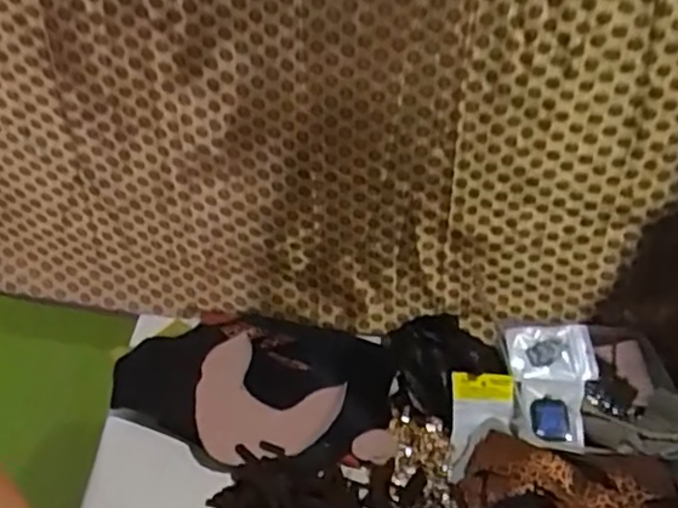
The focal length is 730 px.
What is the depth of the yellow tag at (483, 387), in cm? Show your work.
Edge pixels: (452, 386), (514, 389)
True span: about 7.0 cm
Apparent span = sqrt((514 - 452)^2 + (389 - 386)^2) = 62 px
Depth = focal length * true span / apparent span = 730 * 7.0 / 62 = 82.4 cm
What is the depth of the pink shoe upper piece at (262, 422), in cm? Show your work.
Edge pixels: (194, 397), (345, 397)
True span: about 17.1 cm
Apparent span = 345 - 194 = 151 px
Depth = focal length * true span / apparent span = 730 * 17.1 / 151 = 82.7 cm
